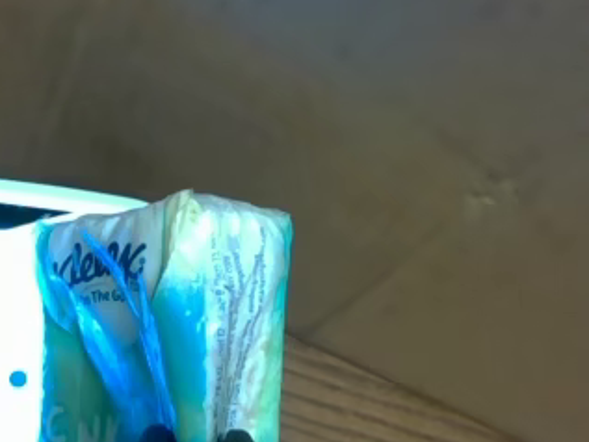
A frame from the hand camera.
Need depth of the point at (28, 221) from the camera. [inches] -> about 5.7 in
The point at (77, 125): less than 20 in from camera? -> yes
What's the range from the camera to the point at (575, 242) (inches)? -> about 8.7 in
